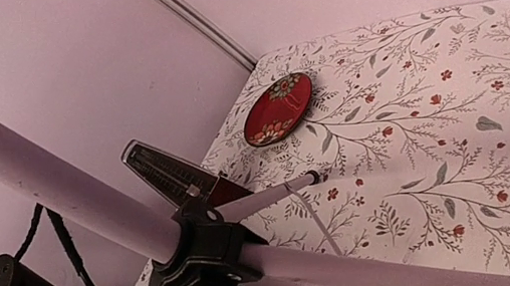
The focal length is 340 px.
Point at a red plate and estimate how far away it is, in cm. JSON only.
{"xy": [275, 113], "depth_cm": 59.4}
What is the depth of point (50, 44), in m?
0.625
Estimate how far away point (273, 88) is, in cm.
62.6
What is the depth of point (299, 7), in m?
0.560
